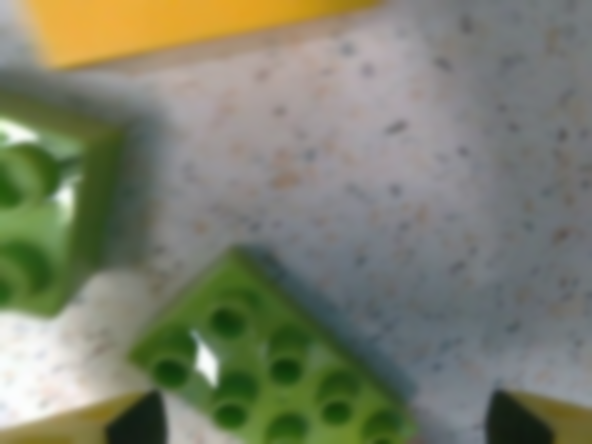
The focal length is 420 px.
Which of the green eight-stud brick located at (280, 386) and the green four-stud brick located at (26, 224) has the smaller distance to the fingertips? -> the green eight-stud brick
